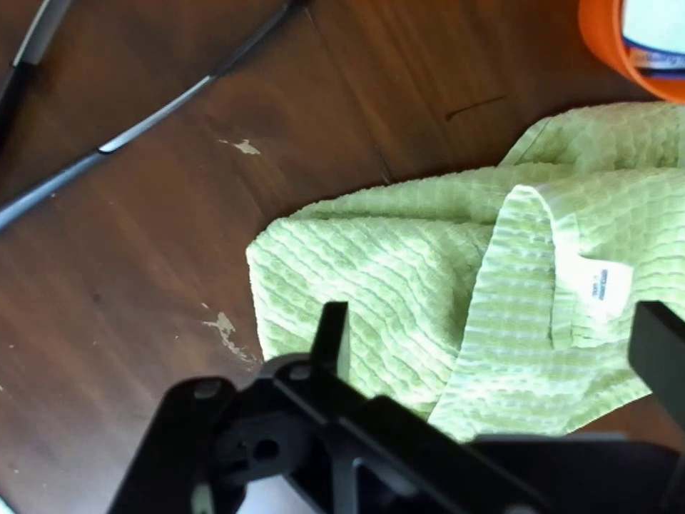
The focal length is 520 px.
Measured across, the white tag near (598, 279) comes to 3 centimetres.
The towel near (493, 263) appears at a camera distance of 26 centimetres.
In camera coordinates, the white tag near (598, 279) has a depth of 24 centimetres.
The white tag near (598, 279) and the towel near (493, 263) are 5 centimetres apart.
